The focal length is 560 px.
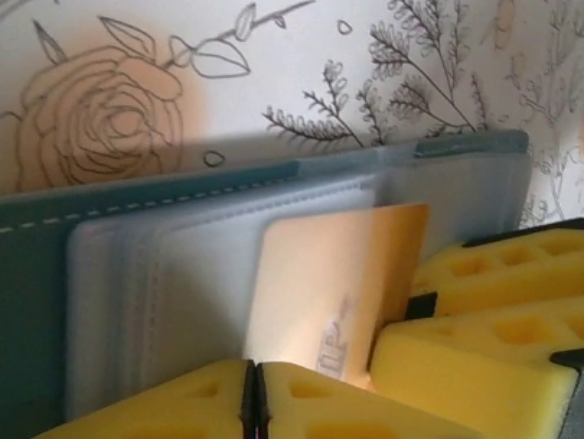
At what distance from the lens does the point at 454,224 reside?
15.7 cm

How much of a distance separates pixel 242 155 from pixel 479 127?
0.294 feet

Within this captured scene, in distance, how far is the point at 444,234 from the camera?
0.155m

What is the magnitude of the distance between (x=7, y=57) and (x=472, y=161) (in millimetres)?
123

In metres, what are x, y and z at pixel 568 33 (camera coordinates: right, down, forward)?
(0.091, -0.061, 0.189)

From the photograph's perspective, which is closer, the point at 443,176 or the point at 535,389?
the point at 535,389

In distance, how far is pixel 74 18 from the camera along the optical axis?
0.224 feet

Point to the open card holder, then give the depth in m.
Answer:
[19,293], 0.071 m

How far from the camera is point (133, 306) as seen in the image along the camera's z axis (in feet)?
0.265

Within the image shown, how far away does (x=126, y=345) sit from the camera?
3.23 inches

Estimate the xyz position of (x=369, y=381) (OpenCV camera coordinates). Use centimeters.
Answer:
(1.7, 3.6, 13.2)

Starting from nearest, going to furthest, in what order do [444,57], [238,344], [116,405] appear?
[116,405] < [238,344] < [444,57]

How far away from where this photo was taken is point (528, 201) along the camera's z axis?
20.8 centimetres

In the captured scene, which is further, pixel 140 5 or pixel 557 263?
pixel 557 263

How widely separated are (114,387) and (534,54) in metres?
0.154

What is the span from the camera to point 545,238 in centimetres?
15.1

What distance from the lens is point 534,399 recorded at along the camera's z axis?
0.105 meters

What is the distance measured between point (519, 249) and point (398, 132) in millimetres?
47
